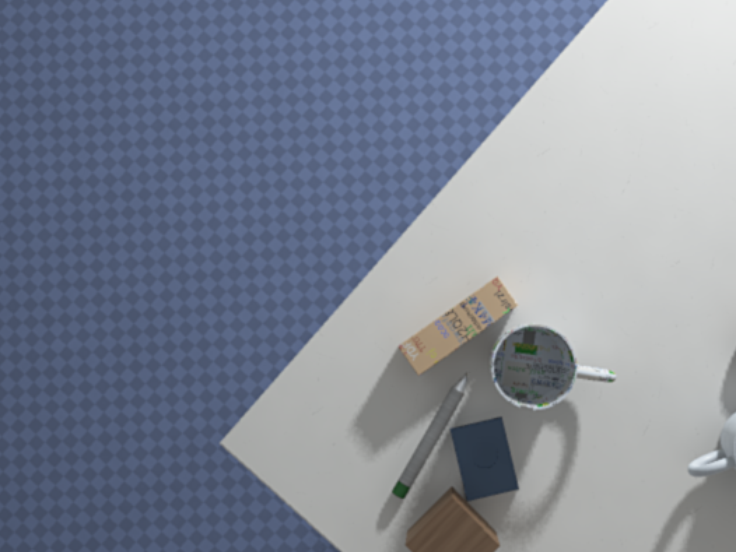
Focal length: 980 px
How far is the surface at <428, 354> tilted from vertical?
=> around 90 deg
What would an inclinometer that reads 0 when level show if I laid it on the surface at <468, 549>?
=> around 0 deg
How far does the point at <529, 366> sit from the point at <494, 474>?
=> around 10 centimeters
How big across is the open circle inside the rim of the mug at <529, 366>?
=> around 7 centimeters
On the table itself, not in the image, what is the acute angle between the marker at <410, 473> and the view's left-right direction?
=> around 60 deg
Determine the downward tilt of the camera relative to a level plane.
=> around 85 deg
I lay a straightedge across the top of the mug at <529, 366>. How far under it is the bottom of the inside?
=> around 7 centimeters
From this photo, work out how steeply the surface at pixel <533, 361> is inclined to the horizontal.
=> around 0 deg
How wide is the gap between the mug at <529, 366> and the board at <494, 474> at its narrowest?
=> around 2 centimeters
